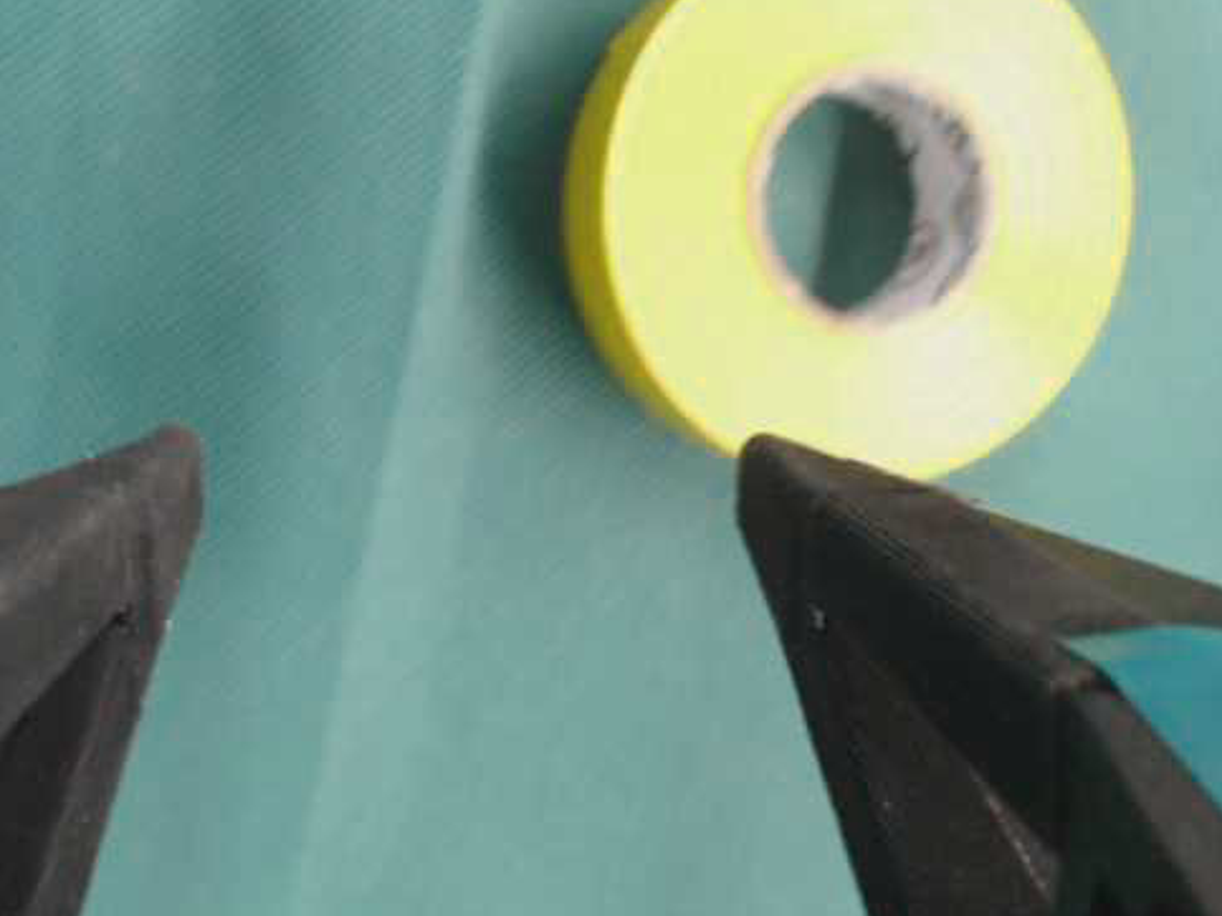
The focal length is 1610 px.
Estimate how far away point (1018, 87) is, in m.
0.215
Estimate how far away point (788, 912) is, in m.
0.236
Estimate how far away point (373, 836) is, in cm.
22.1
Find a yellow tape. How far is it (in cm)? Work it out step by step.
Location: (899, 11)
Edges: (573, 151), (1128, 219)
Span in pixels = √((1128 − 573)² + (219 − 151)²) = 559 px
True span ≈ 7.7 cm
Depth = focal length × true span ÷ span in pixels = 1610 × 7.7 ÷ 559 = 22.2 cm
